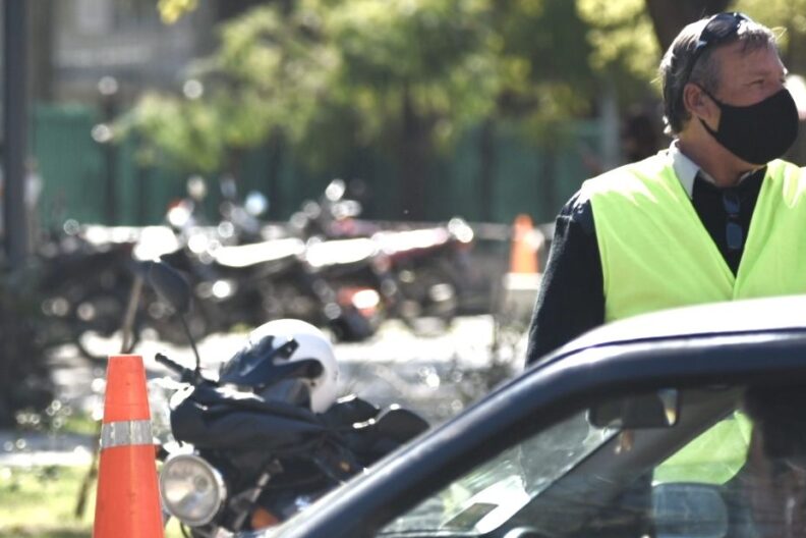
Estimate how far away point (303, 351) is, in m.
11.969
